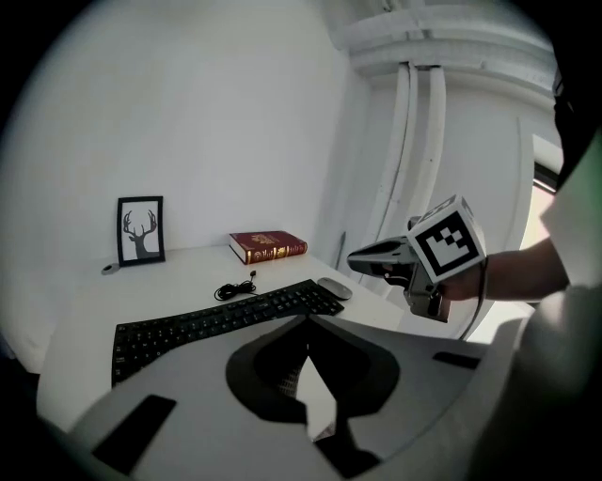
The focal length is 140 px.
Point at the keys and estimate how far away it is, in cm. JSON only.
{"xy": [217, 323], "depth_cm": 20.4}
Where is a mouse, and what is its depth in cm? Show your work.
Location: (334, 287)
Edge pixels: (321, 277), (350, 298)
Span in pixels = √((350 − 321)² + (298 − 277)²) = 36 px
Actual span ≈ 10.3 cm
Depth = focal length × actual span / span in pixels = 140 × 10.3 / 36 = 40.1 cm
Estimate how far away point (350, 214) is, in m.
1.022
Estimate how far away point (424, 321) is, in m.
0.617
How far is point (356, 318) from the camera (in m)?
0.300
